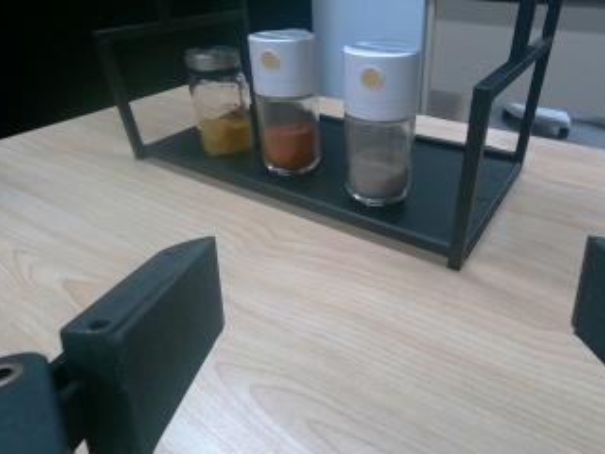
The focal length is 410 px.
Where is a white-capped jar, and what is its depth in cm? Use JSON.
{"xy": [380, 61], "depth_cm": 31.7}
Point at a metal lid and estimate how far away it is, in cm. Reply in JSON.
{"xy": [220, 57], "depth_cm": 45.3}
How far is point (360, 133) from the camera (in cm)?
35.6
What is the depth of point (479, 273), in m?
0.340
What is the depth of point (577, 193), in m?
0.452
